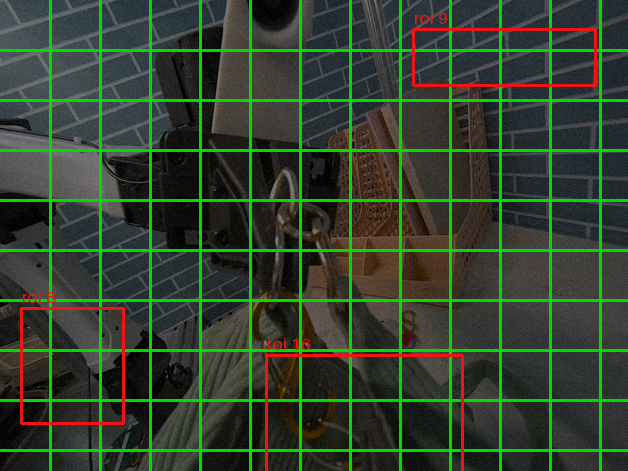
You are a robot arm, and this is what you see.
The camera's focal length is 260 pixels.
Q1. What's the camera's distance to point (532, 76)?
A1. 47.8 centimetres or so.

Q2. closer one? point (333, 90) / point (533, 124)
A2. That's point (533, 124).

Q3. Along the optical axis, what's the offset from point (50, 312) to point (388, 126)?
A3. by 11.9 centimetres

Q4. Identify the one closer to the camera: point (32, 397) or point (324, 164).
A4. Point (324, 164) is nearer the lens.

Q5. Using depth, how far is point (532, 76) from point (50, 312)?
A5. 80.4 centimetres

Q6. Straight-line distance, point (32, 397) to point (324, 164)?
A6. approx 92.4 centimetres

